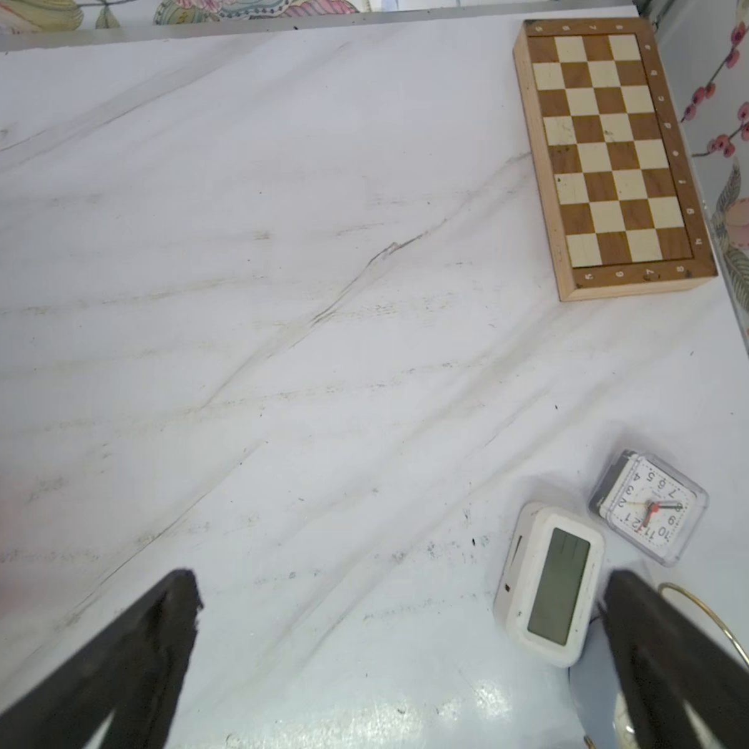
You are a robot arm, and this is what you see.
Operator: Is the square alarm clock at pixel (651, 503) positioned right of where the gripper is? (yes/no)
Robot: yes
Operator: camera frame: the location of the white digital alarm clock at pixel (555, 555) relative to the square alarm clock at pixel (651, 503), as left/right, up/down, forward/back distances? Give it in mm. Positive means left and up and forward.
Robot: (74, -27, -16)
